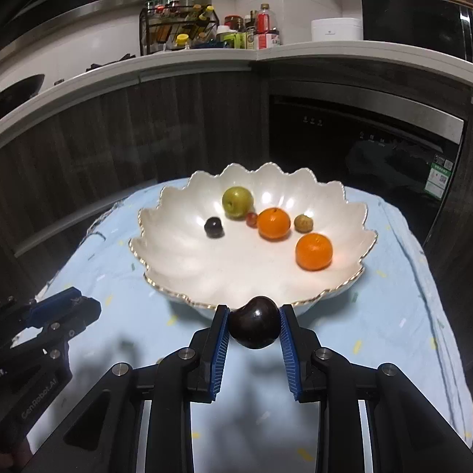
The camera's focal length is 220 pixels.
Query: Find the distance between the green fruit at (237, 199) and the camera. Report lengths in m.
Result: That's 0.320 m.
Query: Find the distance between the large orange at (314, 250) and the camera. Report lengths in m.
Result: That's 0.243 m.
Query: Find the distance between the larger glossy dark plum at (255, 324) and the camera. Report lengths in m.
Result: That's 0.108 m.
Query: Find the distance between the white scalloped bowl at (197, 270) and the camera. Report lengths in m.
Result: That's 0.267 m.
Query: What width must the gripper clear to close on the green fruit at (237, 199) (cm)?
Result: Approximately 4.7 cm.
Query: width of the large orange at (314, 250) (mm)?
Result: Roughly 43 mm.
